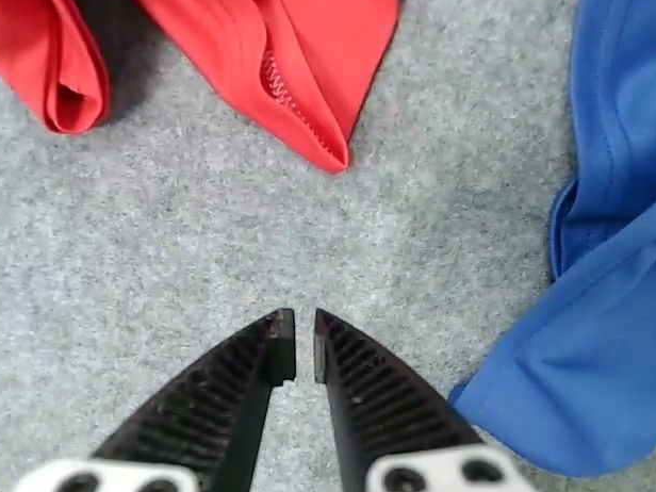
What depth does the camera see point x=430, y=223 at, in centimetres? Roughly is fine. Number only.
19
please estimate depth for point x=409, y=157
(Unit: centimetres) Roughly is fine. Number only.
18
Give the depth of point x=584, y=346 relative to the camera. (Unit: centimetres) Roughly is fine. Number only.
18
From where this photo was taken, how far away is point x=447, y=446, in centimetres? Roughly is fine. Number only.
8
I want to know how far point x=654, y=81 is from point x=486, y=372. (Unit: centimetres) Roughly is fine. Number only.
12
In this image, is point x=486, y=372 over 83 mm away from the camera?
Yep
